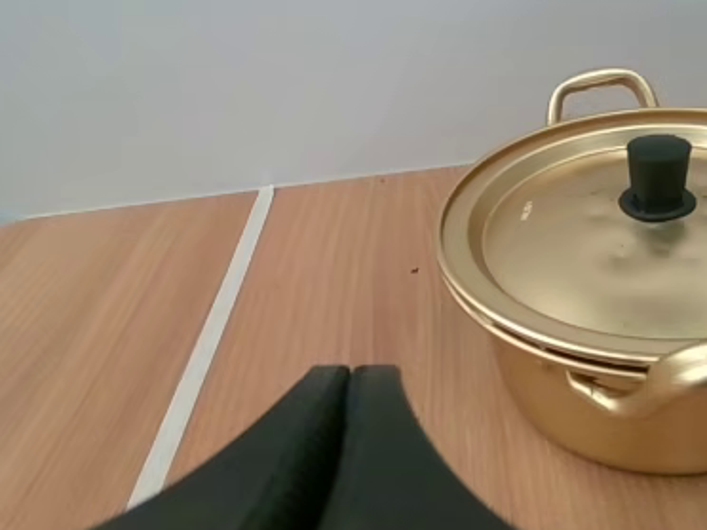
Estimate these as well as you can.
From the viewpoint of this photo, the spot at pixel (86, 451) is 336 millimeters away.
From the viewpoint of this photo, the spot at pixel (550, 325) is 233 millimeters away.
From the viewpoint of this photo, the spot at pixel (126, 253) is 481 millimeters away.
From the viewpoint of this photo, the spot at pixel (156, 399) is 355 millimeters away.
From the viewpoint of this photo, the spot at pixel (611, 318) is 231 millimeters away.
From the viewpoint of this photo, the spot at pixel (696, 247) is 242 millimeters away.
